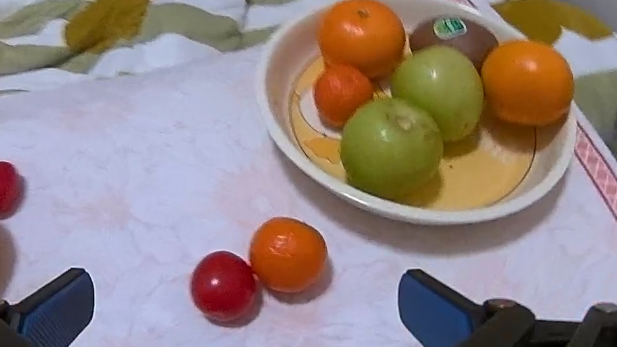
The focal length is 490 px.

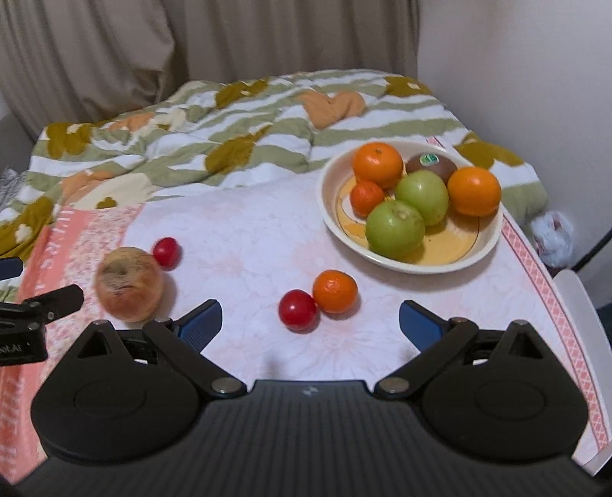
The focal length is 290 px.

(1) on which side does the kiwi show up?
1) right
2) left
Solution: 1)
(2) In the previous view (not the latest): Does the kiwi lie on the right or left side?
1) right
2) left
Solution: 1)
